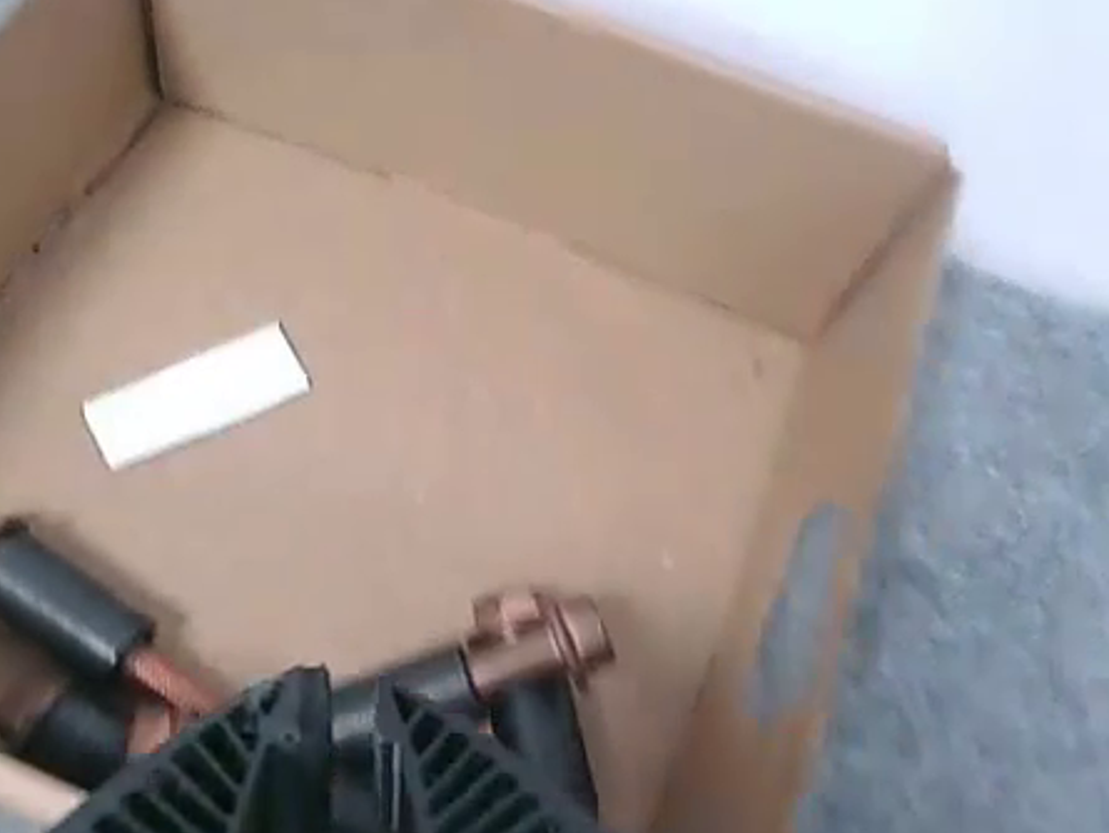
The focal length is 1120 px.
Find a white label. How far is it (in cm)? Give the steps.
Location: (195, 392)
Opposite edges: (94, 439), (297, 356)
Size in the image = √((297 − 94)² + (439 − 356)²) = 219 px
True size ≈ 5.2 cm
Depth = focal length × true size ÷ size in the image = 1120 × 5.2 ÷ 219 = 26.6 cm
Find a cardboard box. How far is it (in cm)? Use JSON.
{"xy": [399, 118], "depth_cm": 28.3}
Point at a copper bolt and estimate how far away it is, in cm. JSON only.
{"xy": [53, 597], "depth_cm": 22.7}
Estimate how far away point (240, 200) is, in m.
0.294
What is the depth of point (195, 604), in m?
0.248
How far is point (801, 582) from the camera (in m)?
0.226
